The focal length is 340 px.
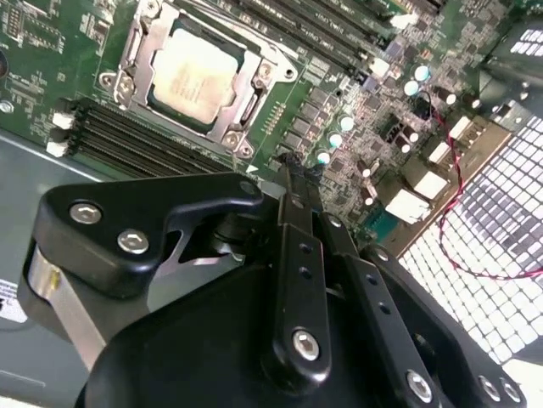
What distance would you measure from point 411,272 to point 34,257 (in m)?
0.19

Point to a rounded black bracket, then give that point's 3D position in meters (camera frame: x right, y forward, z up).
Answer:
(128, 224), at (-0.032, 0.075, -0.005)

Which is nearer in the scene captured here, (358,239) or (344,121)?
(344,121)

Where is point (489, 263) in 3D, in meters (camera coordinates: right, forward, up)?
(0.104, 0.158, -0.029)

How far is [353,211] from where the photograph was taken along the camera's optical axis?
24.4 cm

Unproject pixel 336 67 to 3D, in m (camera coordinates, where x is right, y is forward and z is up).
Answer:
(0.038, 0.193, 0.078)

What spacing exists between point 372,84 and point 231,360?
16.5cm

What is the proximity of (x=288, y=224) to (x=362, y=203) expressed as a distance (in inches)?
6.05

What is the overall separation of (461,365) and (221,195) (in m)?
0.08

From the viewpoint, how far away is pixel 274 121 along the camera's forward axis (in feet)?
0.69

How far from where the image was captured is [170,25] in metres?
0.18

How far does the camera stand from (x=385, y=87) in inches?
7.88

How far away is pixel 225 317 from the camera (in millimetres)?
69

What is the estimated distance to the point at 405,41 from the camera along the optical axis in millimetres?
186

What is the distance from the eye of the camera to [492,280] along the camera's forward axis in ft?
0.50

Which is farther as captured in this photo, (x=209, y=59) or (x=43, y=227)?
(x=209, y=59)

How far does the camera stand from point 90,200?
0.08m

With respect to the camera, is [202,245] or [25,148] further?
[25,148]
